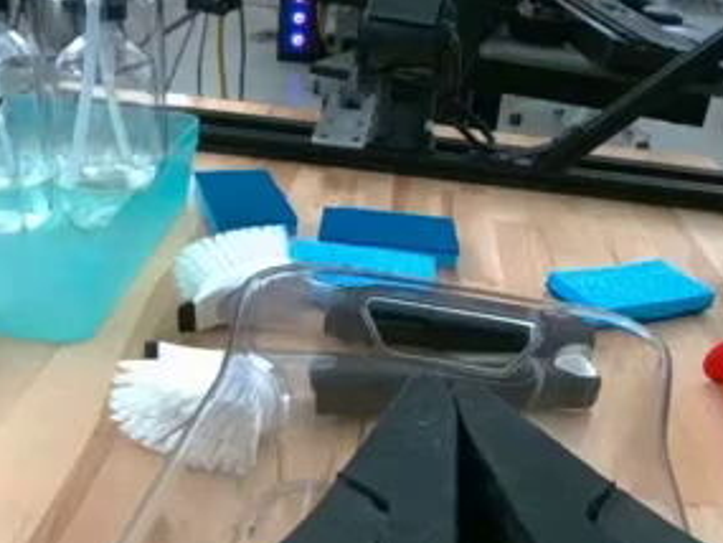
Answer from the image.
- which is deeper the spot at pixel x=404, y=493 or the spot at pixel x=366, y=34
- the spot at pixel x=366, y=34
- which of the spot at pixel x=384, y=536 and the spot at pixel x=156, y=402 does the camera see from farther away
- the spot at pixel x=156, y=402
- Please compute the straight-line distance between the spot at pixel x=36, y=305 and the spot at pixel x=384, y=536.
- 0.457 m
